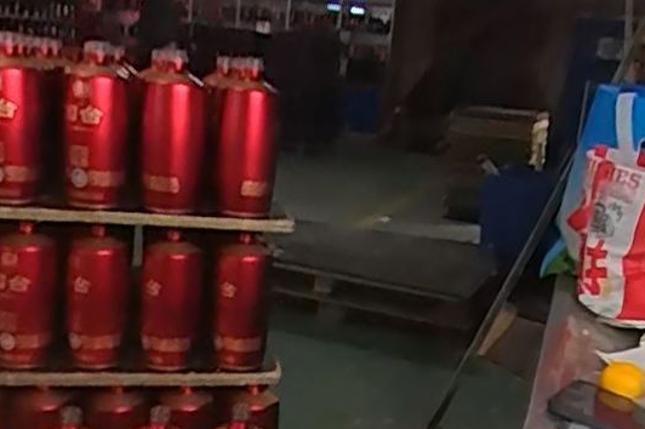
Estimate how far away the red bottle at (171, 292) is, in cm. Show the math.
Opposite edges: (175, 229), (168, 371)
Actual size ≈ 20.1 cm
Apparent size = √((175 − 168)² + (371 − 229)²) = 142 px
Focal length ≈ 790 px
Distance from the camera = focal length × actual size ÷ apparent size = 790 × 20.1 ÷ 142 = 111.8 cm
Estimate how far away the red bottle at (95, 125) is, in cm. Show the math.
Opposite edges: (95, 41), (95, 209)
Actual size ≈ 22.3 cm
Apparent size = 209 − 41 = 168 px
Distance from the camera = focal length × actual size ÷ apparent size = 790 × 22.3 ÷ 168 = 104.9 cm
